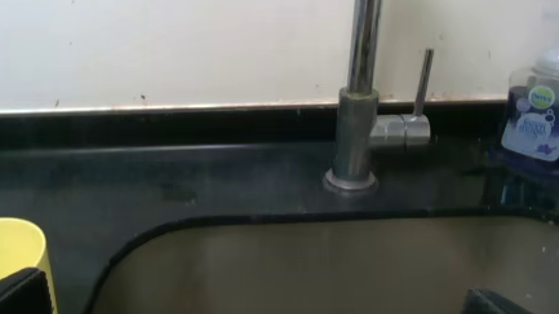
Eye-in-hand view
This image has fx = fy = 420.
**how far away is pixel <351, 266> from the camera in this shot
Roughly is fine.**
16 inches.

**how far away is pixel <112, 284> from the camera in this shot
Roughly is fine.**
13 inches.

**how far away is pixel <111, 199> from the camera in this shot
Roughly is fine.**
16 inches.

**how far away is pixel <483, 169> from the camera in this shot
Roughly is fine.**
18 inches.

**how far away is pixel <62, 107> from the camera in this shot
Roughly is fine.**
19 inches.

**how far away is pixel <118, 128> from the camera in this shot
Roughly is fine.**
19 inches.

